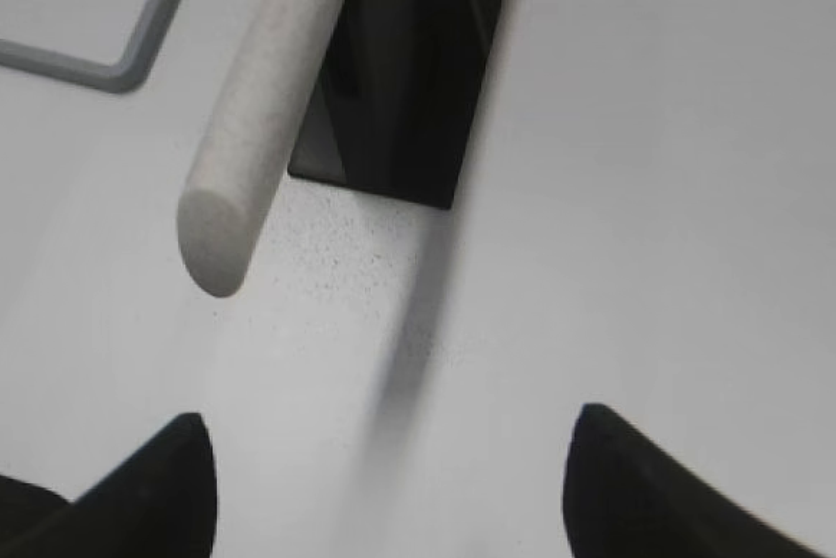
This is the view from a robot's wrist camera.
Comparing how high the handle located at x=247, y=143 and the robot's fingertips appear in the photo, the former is higher.
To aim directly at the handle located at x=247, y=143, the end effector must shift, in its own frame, up.
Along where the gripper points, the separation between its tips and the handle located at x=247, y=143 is 69 millimetres.
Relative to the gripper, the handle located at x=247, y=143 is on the left.
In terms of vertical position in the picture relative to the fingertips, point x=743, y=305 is further up.
